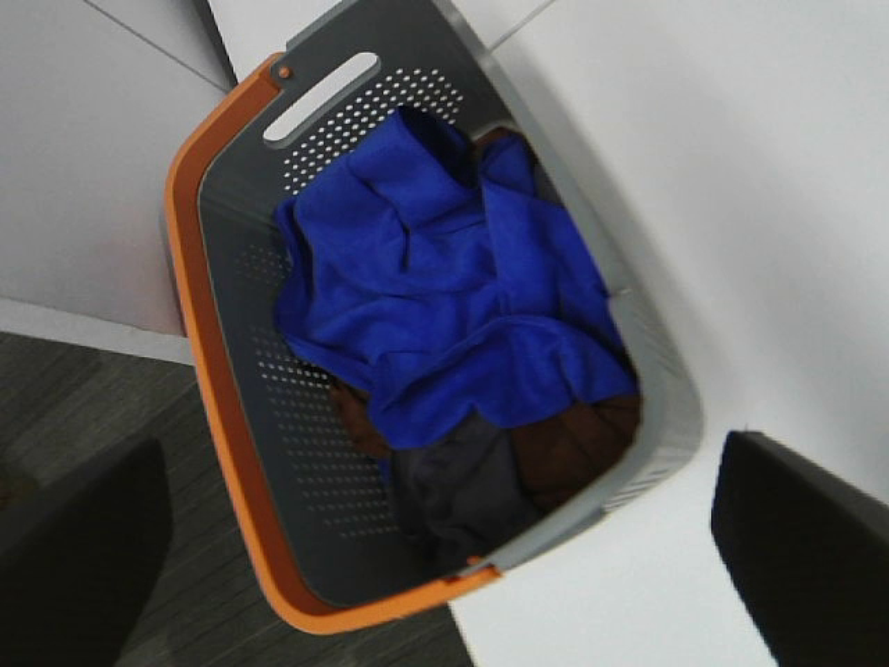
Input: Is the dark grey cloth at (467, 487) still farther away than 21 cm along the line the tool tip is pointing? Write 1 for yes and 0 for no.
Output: 1
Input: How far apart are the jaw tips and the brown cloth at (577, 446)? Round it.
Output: 36 cm
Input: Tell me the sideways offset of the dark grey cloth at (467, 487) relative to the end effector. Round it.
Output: 2 cm right
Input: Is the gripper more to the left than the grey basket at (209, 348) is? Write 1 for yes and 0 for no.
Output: 0
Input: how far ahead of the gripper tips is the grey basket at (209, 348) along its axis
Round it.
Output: 33 cm
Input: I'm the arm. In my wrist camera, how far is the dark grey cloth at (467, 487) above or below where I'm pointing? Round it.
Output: 22 cm down
